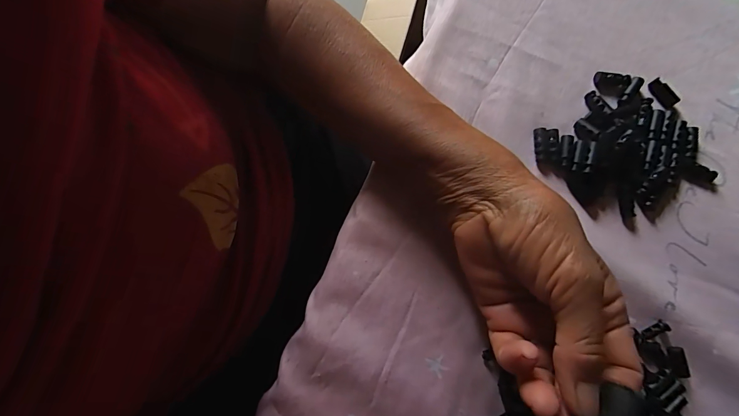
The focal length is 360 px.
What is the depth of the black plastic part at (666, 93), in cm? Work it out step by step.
Opposite edges: (649, 82), (673, 107)
Actual span ≈ 2.6 cm
Span in the image = √((673 − 649)² + (107 − 82)²) = 35 px
Depth = focal length × actual span / span in the image = 360 × 2.6 / 35 = 26.7 cm
